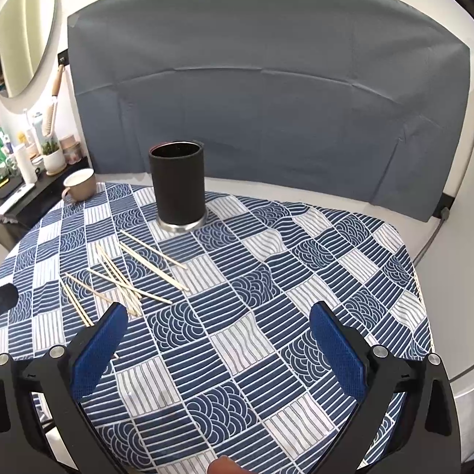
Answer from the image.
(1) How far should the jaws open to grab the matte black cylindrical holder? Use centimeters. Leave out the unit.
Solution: 10.1
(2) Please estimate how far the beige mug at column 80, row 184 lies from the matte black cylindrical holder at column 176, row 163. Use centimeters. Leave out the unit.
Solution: 34.4
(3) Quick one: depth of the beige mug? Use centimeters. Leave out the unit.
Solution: 53.6
